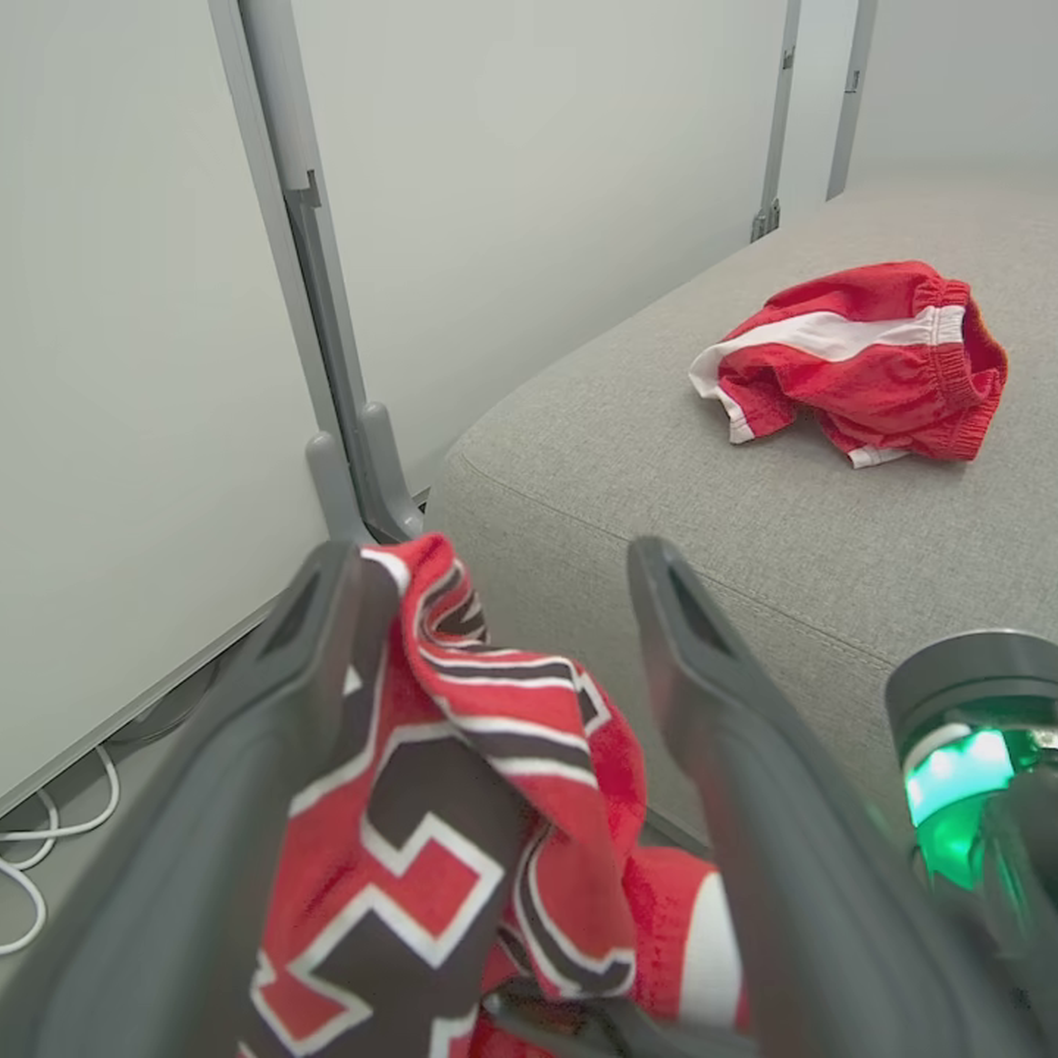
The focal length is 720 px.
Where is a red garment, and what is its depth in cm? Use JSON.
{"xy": [863, 347], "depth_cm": 44.5}
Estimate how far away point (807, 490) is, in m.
0.452
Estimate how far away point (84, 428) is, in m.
0.594
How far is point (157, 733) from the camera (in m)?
0.767
